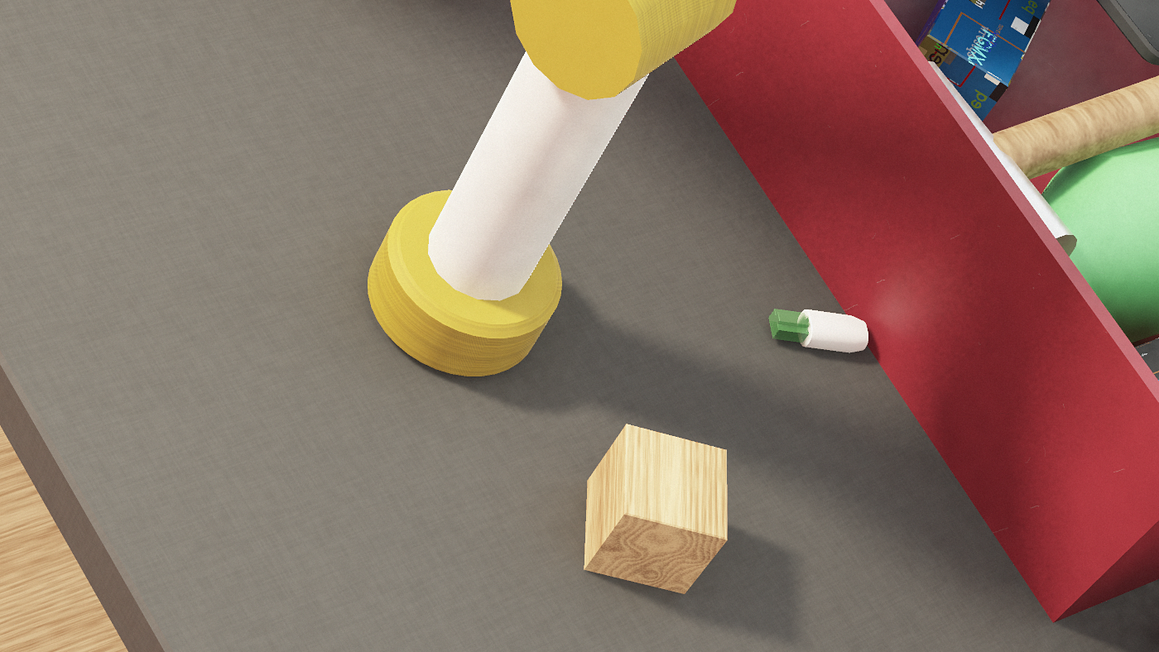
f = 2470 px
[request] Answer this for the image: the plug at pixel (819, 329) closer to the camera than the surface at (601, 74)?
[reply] Nope
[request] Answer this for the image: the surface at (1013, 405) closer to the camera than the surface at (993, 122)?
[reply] Yep
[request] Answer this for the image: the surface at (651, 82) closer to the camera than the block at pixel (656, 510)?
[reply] Nope
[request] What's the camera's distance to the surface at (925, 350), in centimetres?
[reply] About 107.2 centimetres
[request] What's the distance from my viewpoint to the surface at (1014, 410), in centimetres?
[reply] About 103.6 centimetres
